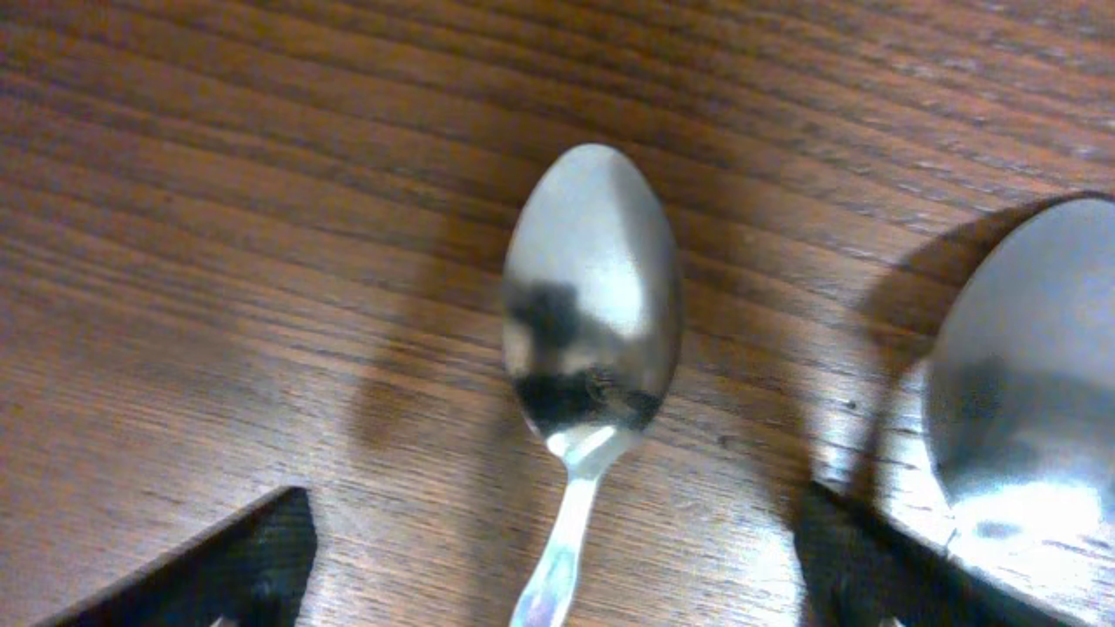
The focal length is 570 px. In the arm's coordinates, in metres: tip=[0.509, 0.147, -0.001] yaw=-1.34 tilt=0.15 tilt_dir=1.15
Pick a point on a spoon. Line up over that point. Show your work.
Spoon: pixel (589, 267)
Where the gripper would land: (557, 496)
Error right in the image ≈ 0.004 m
Error up in the image ≈ 0.045 m
Image right, in the arm's axes = (cos(yaw), sin(yaw)) = (cos(-1.34), sin(-1.34)) = (0.229, -0.973)
Image up, in the arm's axes = (-sin(yaw), cos(yaw)) = (0.973, 0.229)
Move = error right · image right + error up · image up = 0.004 · (0.229, -0.973) + 0.045 · (0.973, 0.229) = (0.045, 0.006) m
New position = tip + move = (0.509, 0.147) + (0.045, 0.006) = (0.554, 0.153) m
Distance to move = √(0.045² + 0.006²) = 0.045 m
Lined up before moving (within 0.02 m)? 0.045 ≥ 0.02, so no
